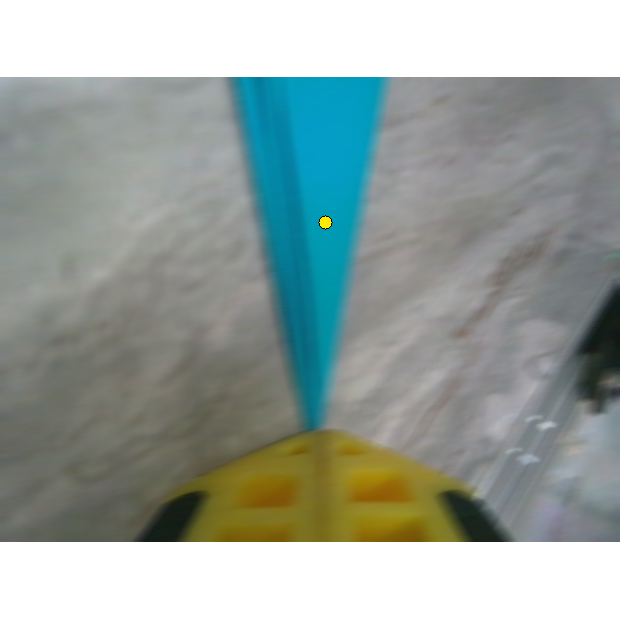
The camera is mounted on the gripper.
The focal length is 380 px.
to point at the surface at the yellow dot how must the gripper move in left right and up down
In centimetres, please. Right 0.1 centimeters and up 5.4 centimeters.
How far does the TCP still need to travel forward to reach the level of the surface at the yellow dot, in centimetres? Approximately 1.2 centimeters.
